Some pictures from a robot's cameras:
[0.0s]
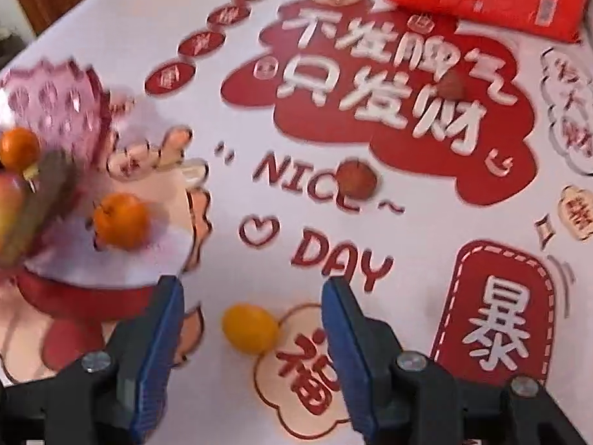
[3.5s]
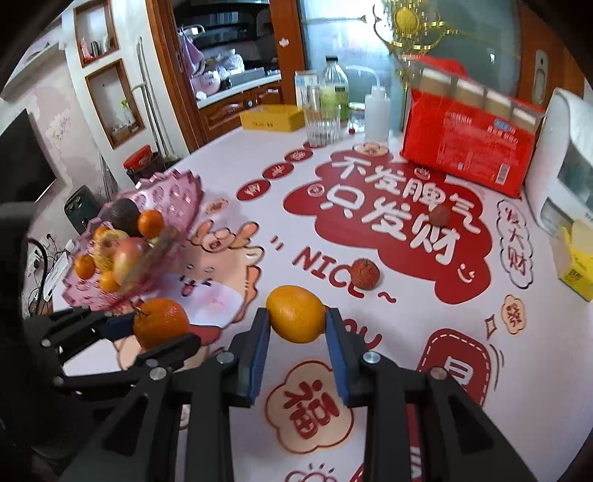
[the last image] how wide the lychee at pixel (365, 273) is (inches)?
1.3 in
